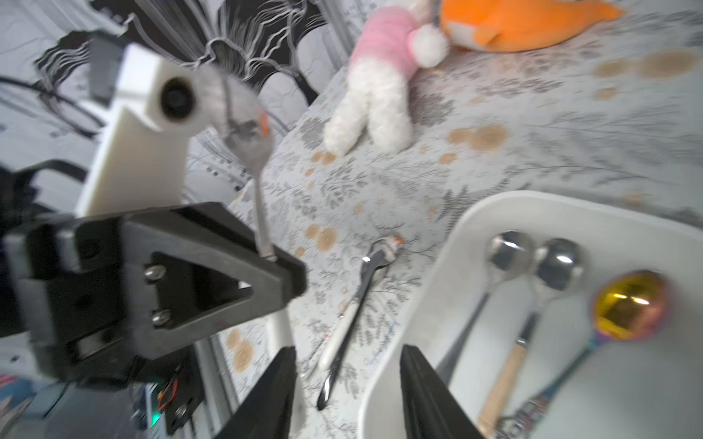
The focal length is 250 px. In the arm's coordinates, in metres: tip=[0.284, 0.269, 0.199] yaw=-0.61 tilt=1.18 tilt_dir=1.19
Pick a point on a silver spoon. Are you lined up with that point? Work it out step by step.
Silver spoon: at (511, 246)
Where the gripper would land, going straight down: (446, 397)
Error right in the image ≈ 0.088 m
Error up in the image ≈ 0.106 m
Image right, in the arm's axes = (cos(yaw), sin(yaw)) = (cos(-0.61), sin(-0.61)) = (0.820, -0.573)
Image up, in the arm's axes = (-sin(yaw), cos(yaw)) = (0.573, 0.820)
Move = error right · image right + error up · image up = 0.088 · (0.820, -0.573) + 0.106 · (0.573, 0.820) = (0.133, 0.036) m
Goal = tip + move = (0.284, 0.269) + (0.133, 0.036) = (0.417, 0.305) m
Length of the move = √(0.133² + 0.036²) = 0.138 m
Lined up (within 0.02 m)? 0.138 ≥ 0.02, so no
